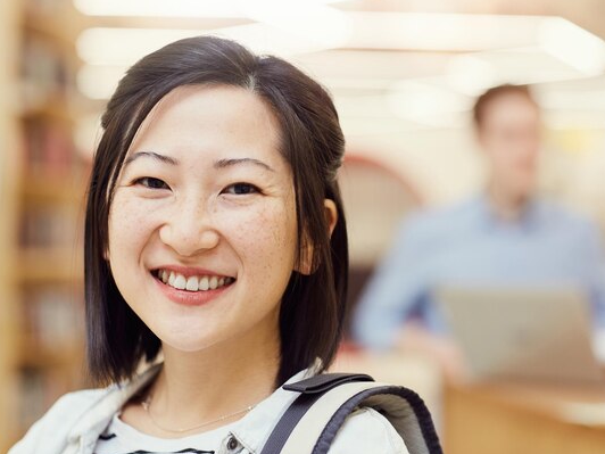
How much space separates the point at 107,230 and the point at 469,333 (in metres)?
1.82

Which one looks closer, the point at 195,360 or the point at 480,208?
the point at 195,360

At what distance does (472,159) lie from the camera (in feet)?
41.4

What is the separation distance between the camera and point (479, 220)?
3.73 m

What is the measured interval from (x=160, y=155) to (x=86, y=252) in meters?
0.23

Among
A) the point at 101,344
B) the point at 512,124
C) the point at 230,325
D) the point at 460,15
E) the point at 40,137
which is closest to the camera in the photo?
the point at 230,325

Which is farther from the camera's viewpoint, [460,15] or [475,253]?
[460,15]

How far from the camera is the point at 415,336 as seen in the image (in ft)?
11.7

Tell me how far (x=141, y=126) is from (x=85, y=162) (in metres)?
4.77

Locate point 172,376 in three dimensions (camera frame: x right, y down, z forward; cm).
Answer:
(-17, 19, 124)

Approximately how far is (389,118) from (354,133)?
0.50m

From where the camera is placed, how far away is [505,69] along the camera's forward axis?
28.5 feet

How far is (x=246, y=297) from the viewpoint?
3.59ft

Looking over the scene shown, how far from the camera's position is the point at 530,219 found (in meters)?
3.68

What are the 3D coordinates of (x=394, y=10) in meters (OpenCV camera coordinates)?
(0.68, -1.61, 7.18)

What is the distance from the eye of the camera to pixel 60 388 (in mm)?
5101

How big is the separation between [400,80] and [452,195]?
310 cm

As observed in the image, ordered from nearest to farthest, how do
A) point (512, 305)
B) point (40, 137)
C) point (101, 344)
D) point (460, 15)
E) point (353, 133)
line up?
1. point (101, 344)
2. point (512, 305)
3. point (40, 137)
4. point (460, 15)
5. point (353, 133)

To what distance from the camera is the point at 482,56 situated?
27.1 feet

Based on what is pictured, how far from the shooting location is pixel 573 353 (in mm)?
2692

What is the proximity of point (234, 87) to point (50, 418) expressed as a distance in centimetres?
52

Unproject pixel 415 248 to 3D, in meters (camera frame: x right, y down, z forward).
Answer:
(0.44, 0.08, 3.79)

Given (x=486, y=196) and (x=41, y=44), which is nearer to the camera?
(x=486, y=196)
